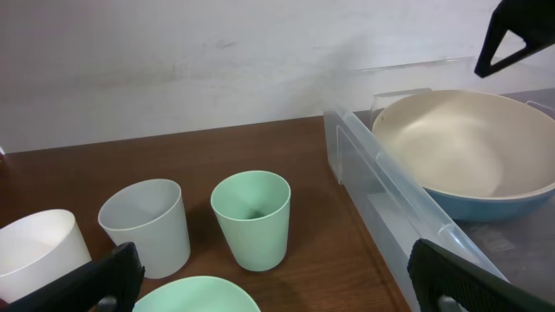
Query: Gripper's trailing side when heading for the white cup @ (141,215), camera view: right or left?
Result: Right.
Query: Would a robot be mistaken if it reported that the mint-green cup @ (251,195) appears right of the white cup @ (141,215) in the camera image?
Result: No.
